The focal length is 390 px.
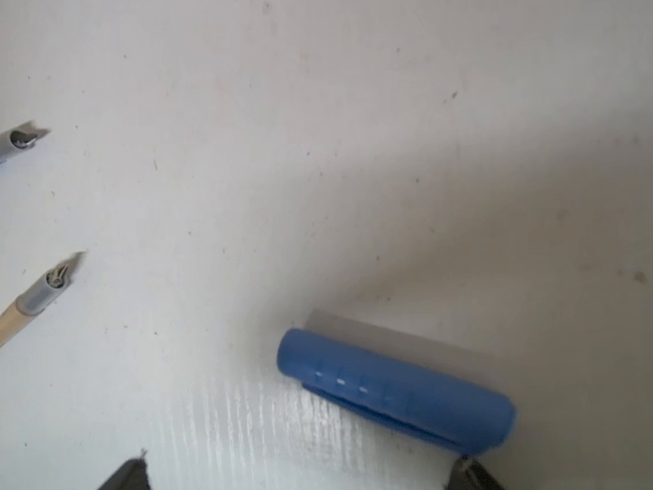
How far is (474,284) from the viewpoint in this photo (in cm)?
9.4

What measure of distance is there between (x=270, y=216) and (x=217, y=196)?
22mm

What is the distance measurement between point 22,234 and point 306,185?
0.167 m

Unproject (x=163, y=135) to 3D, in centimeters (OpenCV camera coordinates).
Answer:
(-5.9, -3.7, 13.6)

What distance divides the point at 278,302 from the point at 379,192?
0.145 feet

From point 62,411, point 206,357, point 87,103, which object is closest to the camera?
point 206,357

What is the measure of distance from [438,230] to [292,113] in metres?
0.051

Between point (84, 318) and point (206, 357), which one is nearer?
point (206, 357)

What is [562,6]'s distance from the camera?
0.084m

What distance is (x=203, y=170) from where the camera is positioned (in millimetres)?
129

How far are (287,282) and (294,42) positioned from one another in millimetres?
64

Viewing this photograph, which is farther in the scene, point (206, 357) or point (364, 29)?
point (206, 357)

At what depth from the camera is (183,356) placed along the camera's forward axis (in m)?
0.139

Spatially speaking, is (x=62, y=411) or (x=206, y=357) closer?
(x=206, y=357)

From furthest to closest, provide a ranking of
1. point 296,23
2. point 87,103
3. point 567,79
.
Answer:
point 87,103
point 296,23
point 567,79

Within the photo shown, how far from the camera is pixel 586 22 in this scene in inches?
3.23

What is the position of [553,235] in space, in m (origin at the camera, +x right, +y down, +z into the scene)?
(0.048, -0.002, 0.087)

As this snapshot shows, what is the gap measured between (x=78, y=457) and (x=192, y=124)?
0.528 ft

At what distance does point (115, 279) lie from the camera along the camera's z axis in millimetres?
154

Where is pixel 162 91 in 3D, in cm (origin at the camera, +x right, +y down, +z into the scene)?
(-5.8, -5.1, 13.6)

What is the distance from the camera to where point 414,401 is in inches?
3.65

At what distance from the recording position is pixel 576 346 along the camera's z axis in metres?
0.086

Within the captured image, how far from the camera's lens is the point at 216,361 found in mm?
132
